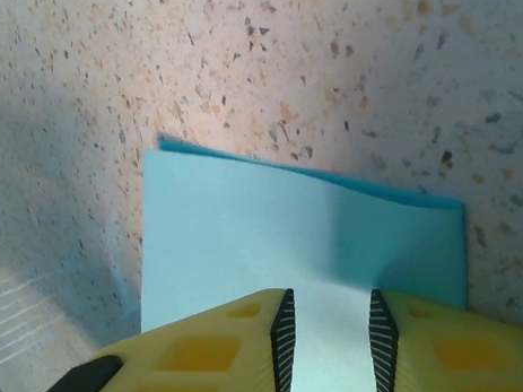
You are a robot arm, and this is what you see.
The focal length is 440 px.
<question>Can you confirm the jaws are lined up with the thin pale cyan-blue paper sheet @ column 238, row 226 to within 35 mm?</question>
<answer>Yes.</answer>
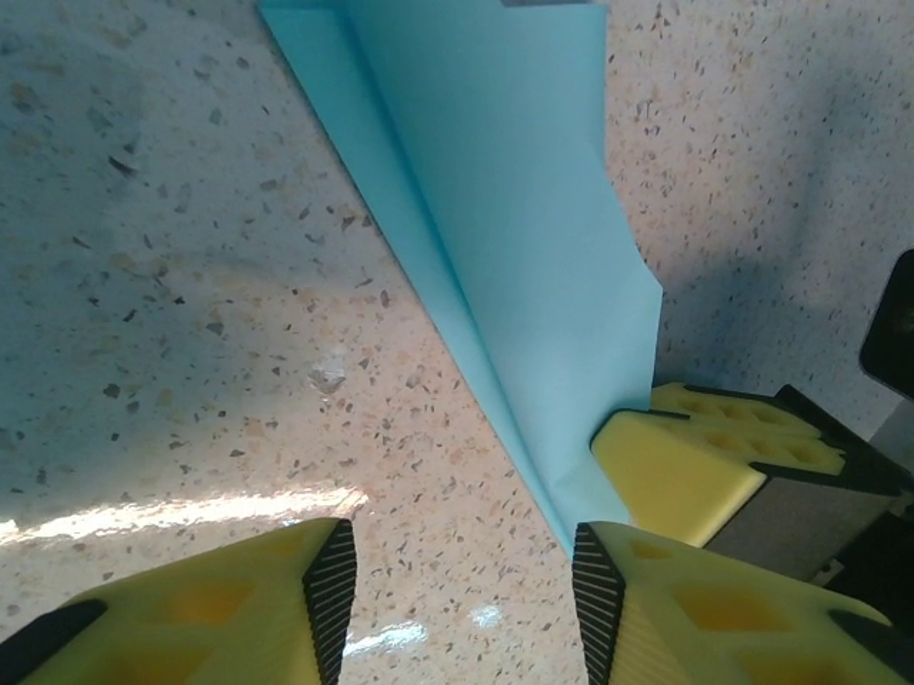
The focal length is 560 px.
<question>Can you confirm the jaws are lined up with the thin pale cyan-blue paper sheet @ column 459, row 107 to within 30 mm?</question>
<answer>No.</answer>
